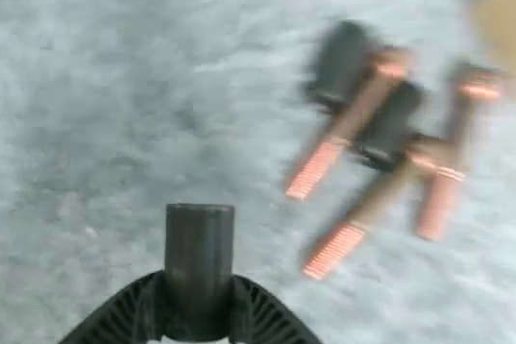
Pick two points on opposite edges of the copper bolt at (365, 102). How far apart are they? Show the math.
Real span: about 7.1 cm
Opposite edges: (299, 199), (402, 49)
Apparent span = sqrt((402 - 299)^2 + (199 - 49)^2) = 182 px
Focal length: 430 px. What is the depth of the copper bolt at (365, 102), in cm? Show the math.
Depth = focal length * real span / apparent span = 430 * 7.1 / 182 = 16.8 cm
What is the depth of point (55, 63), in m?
0.174
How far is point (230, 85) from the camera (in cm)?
17.8
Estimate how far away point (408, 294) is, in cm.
17.5
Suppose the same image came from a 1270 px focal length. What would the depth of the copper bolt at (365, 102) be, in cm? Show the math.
Depth = focal length * real span / apparent span = 1270 * 7.1 / 182 = 49.5 cm
